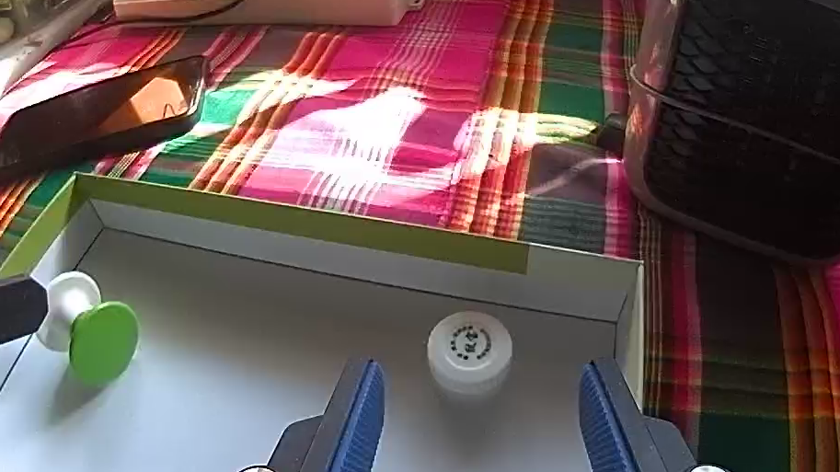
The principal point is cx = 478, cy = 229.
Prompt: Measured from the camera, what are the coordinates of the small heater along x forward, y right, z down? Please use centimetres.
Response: (16.6, 10.6, -5.5)

